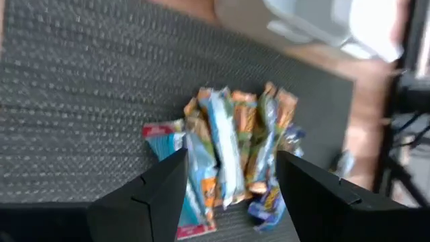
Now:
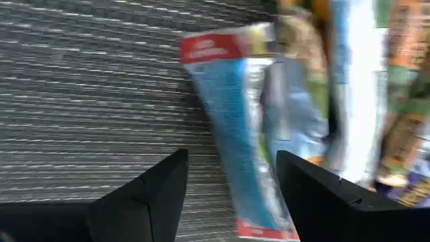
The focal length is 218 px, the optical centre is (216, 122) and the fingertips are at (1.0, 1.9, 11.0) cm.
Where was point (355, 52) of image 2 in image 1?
[221, 128]
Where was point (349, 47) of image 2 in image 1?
[217, 126]
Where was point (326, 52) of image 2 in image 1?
[209, 129]
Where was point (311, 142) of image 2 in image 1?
[209, 170]
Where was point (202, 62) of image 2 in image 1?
[154, 136]
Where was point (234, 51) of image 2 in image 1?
[168, 130]
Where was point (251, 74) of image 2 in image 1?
[177, 140]
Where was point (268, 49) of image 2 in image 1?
[184, 129]
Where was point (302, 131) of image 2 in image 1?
[204, 165]
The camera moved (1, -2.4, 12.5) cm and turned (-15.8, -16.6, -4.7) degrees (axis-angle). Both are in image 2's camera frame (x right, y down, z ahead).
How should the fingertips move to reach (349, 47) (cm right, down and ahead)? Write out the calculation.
Same point in image 1: (217, 126)
Lens distortion: small
With the camera's turn undone = (217, 126) rotated by (15.8, 16.6, 4.7) degrees = (286, 66)
Shift in x = 286 − 349 = -63 px
Pixels from centre = 286 − 216 = 70 px
Depth = (focal length × move right − pixels from centre × move ahead) ÷ shift = (218 × 1 − 70 × 12.5) ÷ (-63) = (218 − 875) ÷ (-63) = -657 ÷ (-63) = 10.4 cm
Right of the camera = (x − centre x) × depth ÷ focal length = (349 − 216) × 10.4 ÷ 218 = 6.3 cm
Down from the camera = (y − centre y) × depth ÷ focal length = (47 − 122) × 10.4 ÷ 218 = -3.6 cm
Offset = (right, down, depth) − fingertips = (6.3, -3.6, 10.4) − (1.0, 1.9, 11.0) = (5.3, -5.5, -0.6) cm
If I closed now, would that point be between the fingertips? no
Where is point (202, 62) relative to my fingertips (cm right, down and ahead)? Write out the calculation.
Same point in image 1: (154, 136)
Lens distortion: small, but the shift is too small to rely on once the turn is undone
Estimated depth ≈ 10.2 cm
Right of the camera = (x − centre x) × depth ÷ focal length = (202 − 216) × 10.2 ÷ 218 = -0.7 cm
Down from the camera = (y − centre y) × depth ÷ focal length = (62 − 122) × 10.2 ÷ 218 = -2.8 cm
Offset = (right, down, depth) − fingertips = (-0.7, -2.8, 10.2) − (1.0, 1.9, 11.0) = (-1.7, -4.7, -0.8) cm
If I closed now, would that point be between the fingertips? no
